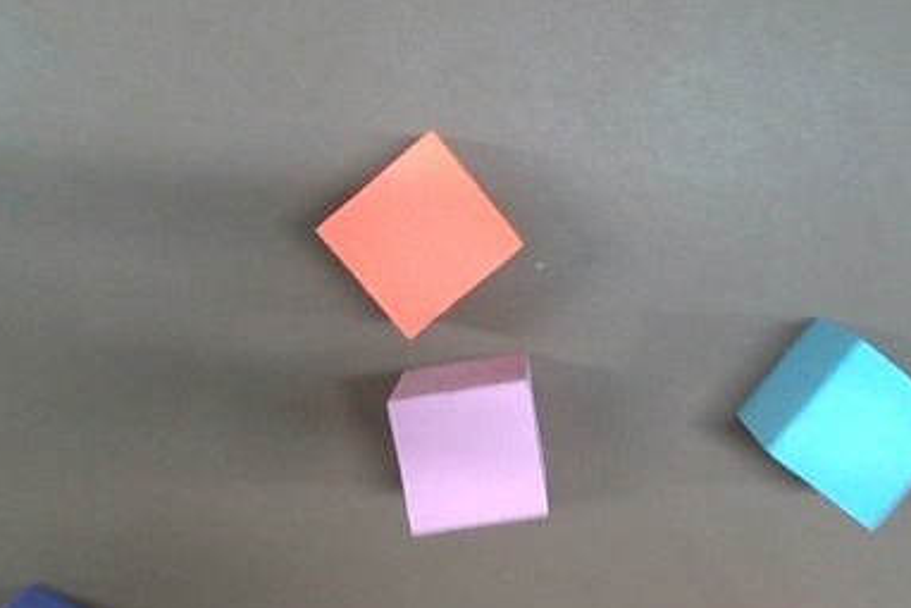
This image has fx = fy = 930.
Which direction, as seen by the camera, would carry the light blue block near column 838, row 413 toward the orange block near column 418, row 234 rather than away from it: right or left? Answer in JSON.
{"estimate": "left"}
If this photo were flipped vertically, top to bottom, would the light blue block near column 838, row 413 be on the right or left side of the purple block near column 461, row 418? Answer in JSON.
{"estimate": "right"}
